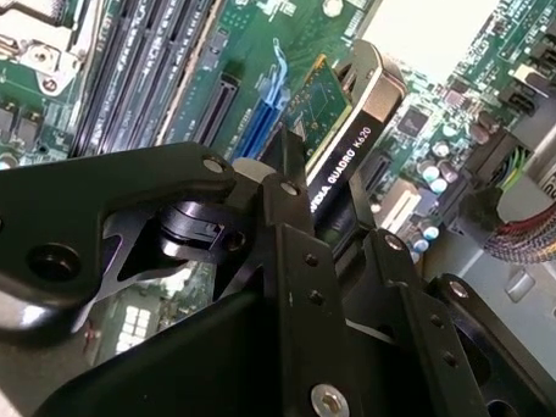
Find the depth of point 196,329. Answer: 7.5 centimeters.
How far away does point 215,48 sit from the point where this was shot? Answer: 20.2 centimeters.
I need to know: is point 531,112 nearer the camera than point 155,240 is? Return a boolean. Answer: False
